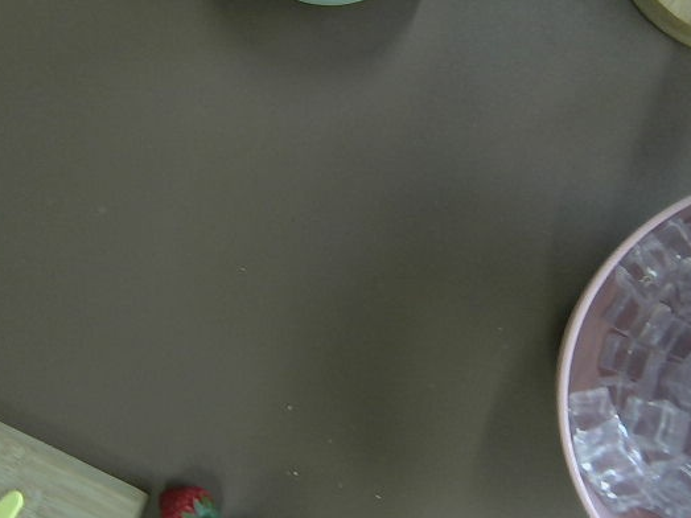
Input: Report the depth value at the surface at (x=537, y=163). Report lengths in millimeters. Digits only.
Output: 364
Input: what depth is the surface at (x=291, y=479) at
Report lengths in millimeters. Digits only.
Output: 372
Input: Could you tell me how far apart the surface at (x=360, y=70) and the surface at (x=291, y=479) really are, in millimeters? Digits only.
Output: 254
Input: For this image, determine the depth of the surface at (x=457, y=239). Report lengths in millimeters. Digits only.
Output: 367
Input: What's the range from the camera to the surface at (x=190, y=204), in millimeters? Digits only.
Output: 386
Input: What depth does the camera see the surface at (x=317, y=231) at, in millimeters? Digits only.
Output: 377
